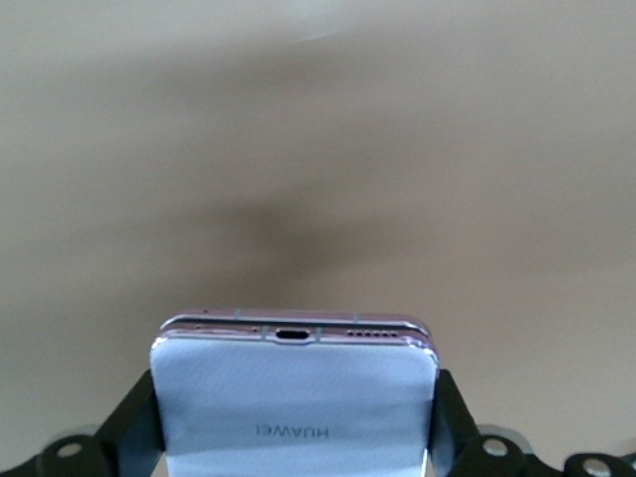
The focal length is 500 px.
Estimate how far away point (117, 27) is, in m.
0.26
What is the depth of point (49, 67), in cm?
25.9
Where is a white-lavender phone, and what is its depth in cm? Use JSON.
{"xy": [300, 405], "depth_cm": 13.1}
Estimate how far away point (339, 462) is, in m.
0.14
